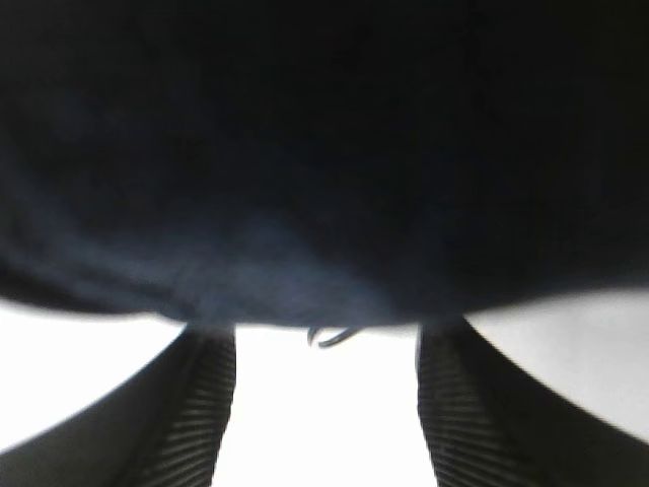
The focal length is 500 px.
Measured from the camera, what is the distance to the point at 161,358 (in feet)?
0.296

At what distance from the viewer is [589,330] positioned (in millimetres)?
166

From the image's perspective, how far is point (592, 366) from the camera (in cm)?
16.5

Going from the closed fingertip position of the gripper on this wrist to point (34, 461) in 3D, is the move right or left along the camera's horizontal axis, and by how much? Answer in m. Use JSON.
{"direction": "left", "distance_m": 0.033}

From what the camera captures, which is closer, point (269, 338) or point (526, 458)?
point (526, 458)

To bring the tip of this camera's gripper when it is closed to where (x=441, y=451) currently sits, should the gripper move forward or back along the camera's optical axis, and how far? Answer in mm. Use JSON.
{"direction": "back", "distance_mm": 23}

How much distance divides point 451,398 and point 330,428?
0.413 feet

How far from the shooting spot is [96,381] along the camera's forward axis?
256 millimetres

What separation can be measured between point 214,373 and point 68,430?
34 millimetres

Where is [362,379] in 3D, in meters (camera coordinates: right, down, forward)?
(0.014, 0.062, 0.198)

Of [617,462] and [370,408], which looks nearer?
[617,462]

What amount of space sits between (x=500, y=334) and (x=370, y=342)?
0.160 feet

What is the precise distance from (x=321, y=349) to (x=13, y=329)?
190mm

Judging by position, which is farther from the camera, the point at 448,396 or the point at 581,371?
the point at 581,371

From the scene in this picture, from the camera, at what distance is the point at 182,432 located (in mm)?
79

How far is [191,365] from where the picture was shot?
0.087 metres

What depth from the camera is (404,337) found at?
191mm

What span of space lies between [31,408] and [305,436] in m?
0.168

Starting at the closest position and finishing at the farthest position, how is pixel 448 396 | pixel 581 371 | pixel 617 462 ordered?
1. pixel 617 462
2. pixel 448 396
3. pixel 581 371

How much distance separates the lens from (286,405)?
0.693ft

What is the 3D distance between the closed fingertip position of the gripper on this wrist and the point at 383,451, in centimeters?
9.9

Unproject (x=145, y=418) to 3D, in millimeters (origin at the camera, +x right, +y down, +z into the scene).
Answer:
(-25, 27, 70)

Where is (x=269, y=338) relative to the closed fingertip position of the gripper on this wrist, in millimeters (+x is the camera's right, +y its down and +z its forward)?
(-24, 23, 93)

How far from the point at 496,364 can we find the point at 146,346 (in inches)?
7.82

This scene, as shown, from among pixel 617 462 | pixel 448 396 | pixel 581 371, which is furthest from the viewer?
pixel 581 371

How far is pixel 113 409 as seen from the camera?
0.240 feet

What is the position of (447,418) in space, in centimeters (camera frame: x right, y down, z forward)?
(2.2, 3.6, 9.3)
